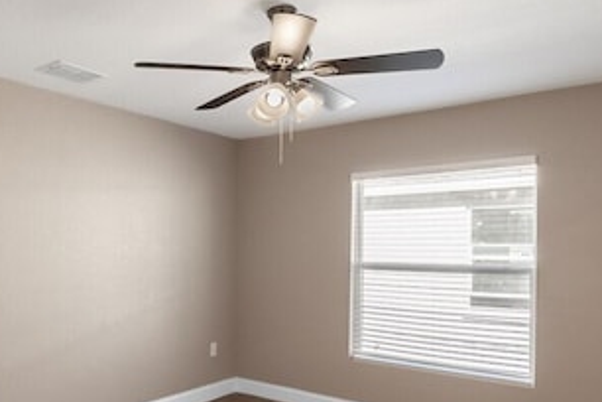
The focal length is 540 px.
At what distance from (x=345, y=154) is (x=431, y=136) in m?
0.72

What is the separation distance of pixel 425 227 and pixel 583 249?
104 cm

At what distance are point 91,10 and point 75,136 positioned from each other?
58.5 inches

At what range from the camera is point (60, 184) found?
3555 millimetres

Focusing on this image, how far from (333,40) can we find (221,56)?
61 cm

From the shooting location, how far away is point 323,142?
16.2ft

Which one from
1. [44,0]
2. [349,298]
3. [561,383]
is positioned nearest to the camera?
[44,0]

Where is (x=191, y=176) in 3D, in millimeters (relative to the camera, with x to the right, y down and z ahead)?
(-1008, -215, 4793)

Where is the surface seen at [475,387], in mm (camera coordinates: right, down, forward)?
(1228, 1380, 4147)

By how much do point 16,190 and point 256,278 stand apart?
2538 mm

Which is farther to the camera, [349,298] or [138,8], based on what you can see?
[349,298]

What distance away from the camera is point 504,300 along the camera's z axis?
417 centimetres

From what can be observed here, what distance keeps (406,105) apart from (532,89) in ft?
2.60

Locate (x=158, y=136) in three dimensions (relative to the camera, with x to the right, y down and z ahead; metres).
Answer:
(-1.22, -0.53, 4.44)

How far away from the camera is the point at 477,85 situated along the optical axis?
3.93 meters

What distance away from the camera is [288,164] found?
5.11m

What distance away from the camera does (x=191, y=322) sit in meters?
4.70

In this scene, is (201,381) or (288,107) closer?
(288,107)

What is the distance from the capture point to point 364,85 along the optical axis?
374 centimetres

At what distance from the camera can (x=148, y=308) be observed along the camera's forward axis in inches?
167

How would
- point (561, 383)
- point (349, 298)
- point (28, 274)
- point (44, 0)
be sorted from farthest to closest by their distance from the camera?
point (349, 298), point (561, 383), point (28, 274), point (44, 0)

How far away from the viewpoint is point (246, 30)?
9.09 ft

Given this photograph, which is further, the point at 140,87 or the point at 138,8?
the point at 140,87
